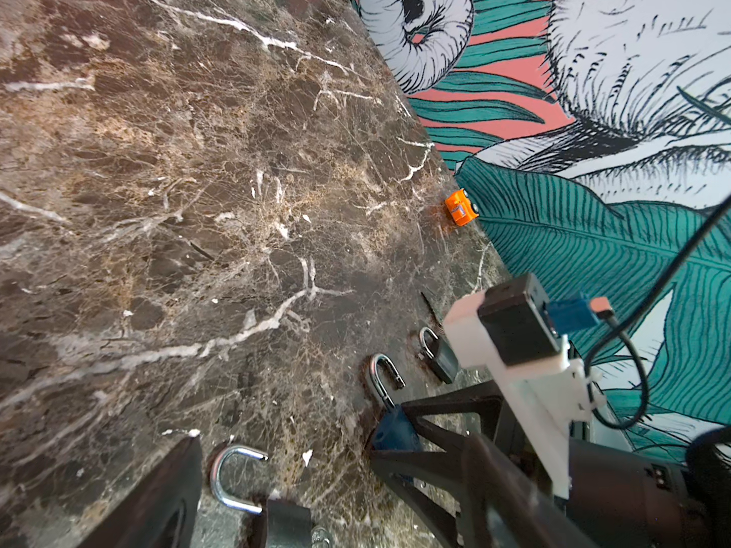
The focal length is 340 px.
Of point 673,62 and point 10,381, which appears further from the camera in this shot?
point 673,62

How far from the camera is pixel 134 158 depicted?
189 millimetres

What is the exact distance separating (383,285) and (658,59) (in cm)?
47.9

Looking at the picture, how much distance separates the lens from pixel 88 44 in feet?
0.630

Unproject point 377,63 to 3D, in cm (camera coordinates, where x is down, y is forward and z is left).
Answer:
(-30.7, 52.4, -1.6)

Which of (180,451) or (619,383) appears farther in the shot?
(619,383)

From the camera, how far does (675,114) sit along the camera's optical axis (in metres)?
0.491

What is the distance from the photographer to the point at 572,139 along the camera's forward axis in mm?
550

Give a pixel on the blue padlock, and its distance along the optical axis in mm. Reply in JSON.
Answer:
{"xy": [395, 428], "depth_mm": 249}

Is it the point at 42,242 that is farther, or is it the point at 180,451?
the point at 42,242

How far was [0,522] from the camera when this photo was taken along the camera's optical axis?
0.109 meters

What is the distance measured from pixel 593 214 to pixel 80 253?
65.5cm

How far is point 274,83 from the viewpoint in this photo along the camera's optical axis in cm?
31.7

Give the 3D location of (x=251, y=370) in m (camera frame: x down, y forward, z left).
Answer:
(0.053, 0.198, 0.069)

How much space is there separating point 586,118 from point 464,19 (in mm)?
238

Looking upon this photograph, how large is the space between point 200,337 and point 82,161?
0.110 m

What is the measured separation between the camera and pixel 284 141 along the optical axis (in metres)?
0.296

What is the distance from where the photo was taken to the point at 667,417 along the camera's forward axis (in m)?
0.638
